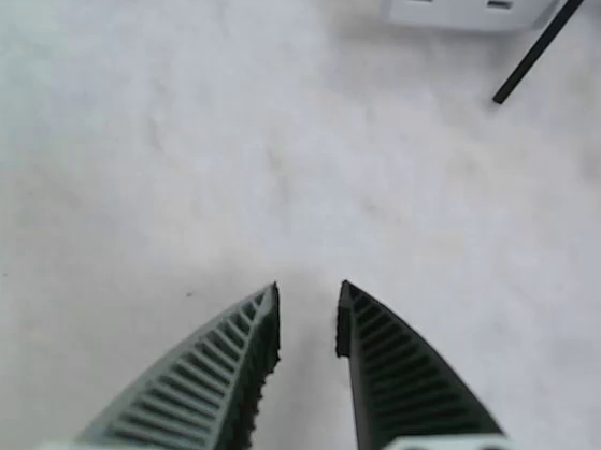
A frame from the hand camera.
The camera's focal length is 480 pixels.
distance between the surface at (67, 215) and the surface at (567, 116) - 15 cm
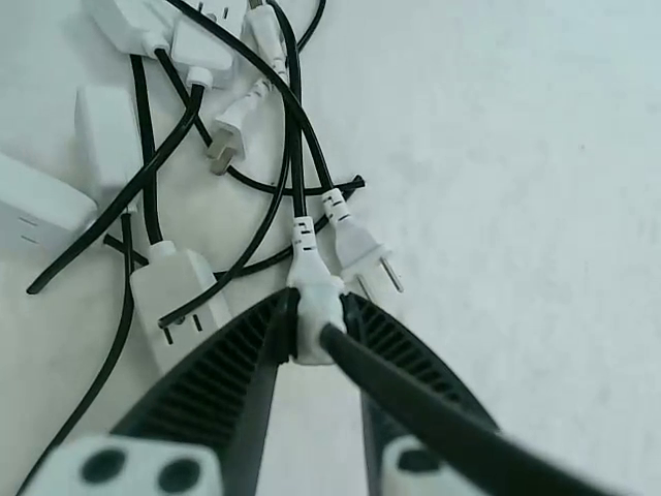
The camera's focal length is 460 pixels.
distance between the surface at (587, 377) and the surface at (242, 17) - 23 cm
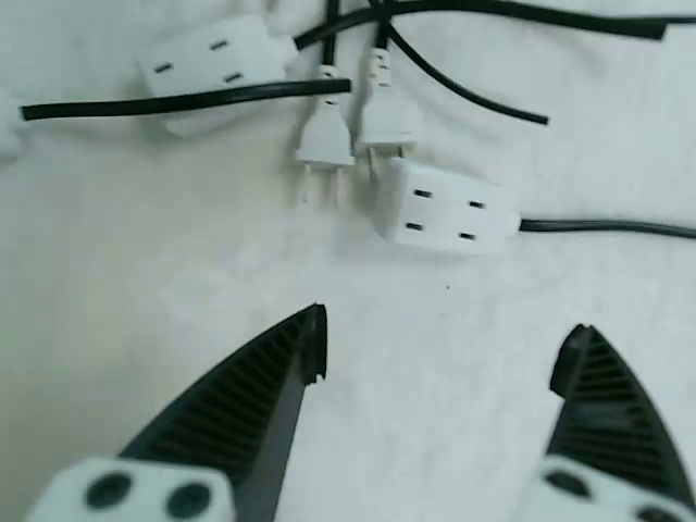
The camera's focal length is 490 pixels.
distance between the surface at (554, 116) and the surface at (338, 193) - 9 cm
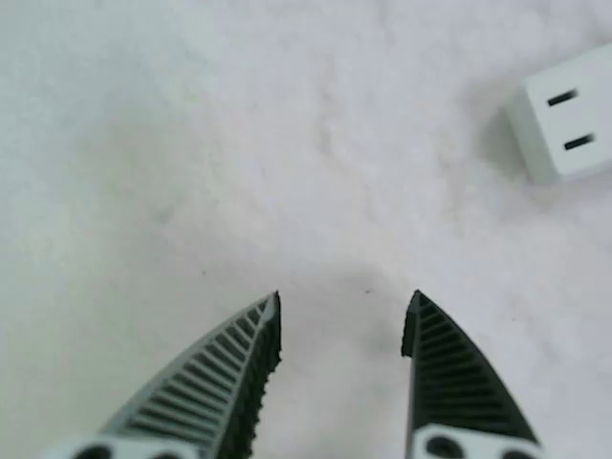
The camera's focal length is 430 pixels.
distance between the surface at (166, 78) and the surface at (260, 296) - 9 cm
